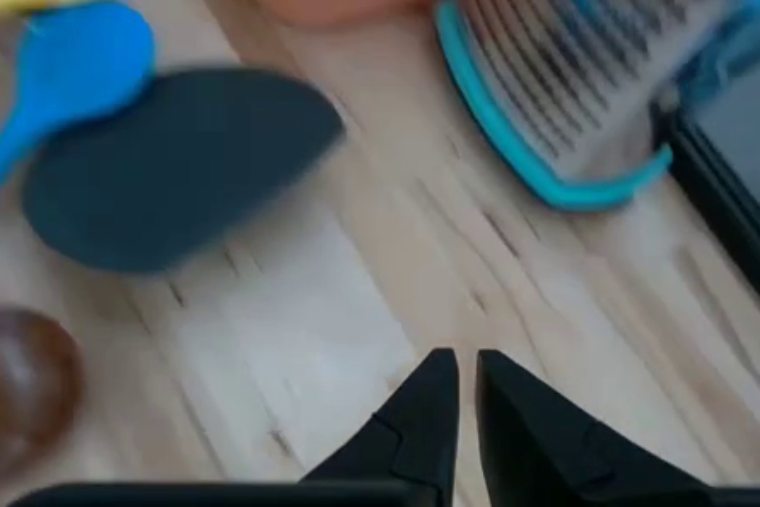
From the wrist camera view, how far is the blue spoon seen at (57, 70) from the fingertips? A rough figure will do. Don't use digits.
nine inches
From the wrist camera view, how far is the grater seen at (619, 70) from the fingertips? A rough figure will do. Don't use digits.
eight inches
